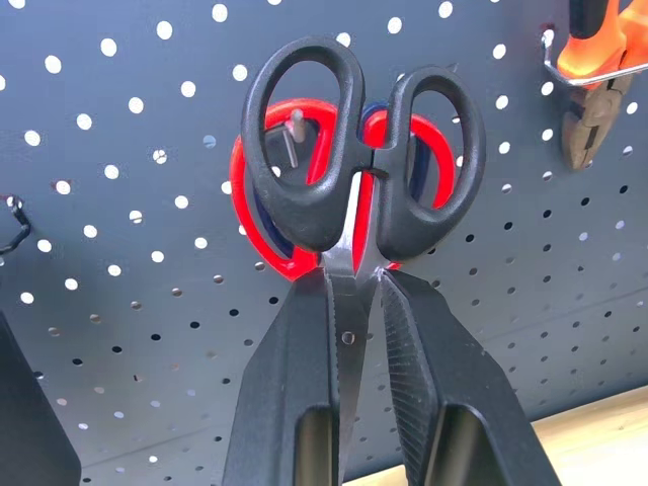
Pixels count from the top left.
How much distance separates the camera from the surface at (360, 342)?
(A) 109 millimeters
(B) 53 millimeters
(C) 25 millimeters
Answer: (A) 109 millimeters
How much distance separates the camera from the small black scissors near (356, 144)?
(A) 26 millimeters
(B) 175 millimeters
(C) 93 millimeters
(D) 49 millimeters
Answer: (C) 93 millimeters
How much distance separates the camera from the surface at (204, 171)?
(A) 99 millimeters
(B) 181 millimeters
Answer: (B) 181 millimeters
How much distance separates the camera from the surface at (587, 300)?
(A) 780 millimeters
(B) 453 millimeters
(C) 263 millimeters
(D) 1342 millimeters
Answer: (C) 263 millimeters
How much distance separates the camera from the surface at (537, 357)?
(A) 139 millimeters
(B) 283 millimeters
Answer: (B) 283 millimeters
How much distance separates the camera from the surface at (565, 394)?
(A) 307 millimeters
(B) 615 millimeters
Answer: (A) 307 millimeters
